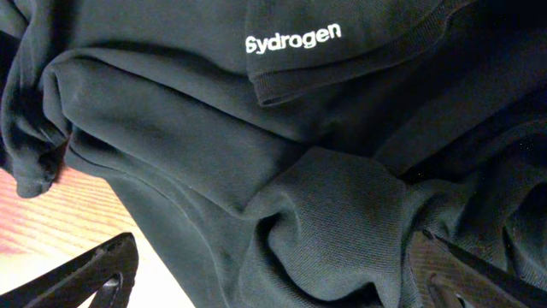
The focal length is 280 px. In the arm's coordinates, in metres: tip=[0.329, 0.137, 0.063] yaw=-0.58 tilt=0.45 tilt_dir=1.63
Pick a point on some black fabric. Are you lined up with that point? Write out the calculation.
Black fabric: at (278, 159)
Where the gripper would land: (291, 223)
Error right in the image ≈ -0.016 m
Error up in the image ≈ 0.026 m
Image right, in the arm's axes = (cos(yaw), sin(yaw)) = (cos(-0.58), sin(-0.58)) = (0.836, -0.548)
Image up, in the arm's axes = (-sin(yaw), cos(yaw)) = (0.548, 0.836)
Move = error right × image right + error up × image up = -0.016 × (0.836, -0.548) + 0.026 × (0.548, 0.836) = (0.001, 0.031) m
Goal = tip + move = (0.329, 0.137) + (0.001, 0.031) = (0.330, 0.168) m
Length of the move = √(0.001² + 0.031²) = 0.031 m
Lined up (within 0.02 m)? 0.031 ≥ 0.02, so no
